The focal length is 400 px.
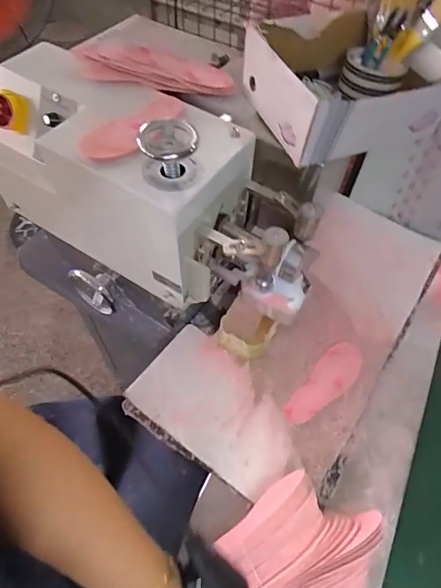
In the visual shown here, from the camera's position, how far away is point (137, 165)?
1.501 ft

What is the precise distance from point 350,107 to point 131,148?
0.835 feet

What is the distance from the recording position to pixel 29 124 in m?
0.564

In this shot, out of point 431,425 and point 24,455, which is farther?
point 431,425

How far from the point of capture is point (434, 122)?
0.522 m

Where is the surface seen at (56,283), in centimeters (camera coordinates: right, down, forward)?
(-29.8, -2.0, 73.2)

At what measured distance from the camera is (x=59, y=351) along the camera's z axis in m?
1.399

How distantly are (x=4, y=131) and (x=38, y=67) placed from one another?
0.104 m

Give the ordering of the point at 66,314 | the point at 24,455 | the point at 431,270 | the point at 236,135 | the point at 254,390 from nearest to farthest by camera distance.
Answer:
the point at 24,455, the point at 236,135, the point at 254,390, the point at 431,270, the point at 66,314

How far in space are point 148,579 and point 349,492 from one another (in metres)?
0.298

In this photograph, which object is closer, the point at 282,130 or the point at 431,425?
the point at 282,130

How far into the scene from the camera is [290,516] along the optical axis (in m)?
0.468

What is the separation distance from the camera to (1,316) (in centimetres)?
143.8

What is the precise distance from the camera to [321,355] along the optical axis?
0.627 meters

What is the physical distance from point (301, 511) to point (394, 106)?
0.484 meters

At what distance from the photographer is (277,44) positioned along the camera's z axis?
20.78 inches

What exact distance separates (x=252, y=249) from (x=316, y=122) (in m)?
0.161

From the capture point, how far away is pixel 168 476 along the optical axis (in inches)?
21.55

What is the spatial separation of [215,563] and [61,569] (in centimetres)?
13.4

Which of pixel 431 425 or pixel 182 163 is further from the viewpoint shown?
pixel 431 425

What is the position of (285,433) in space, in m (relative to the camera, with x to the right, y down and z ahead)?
(0.093, 0.198, 0.569)

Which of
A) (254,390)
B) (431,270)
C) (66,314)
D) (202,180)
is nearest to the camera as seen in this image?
(202,180)

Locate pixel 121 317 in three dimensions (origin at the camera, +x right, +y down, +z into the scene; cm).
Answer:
(-17.4, 4.1, 70.7)
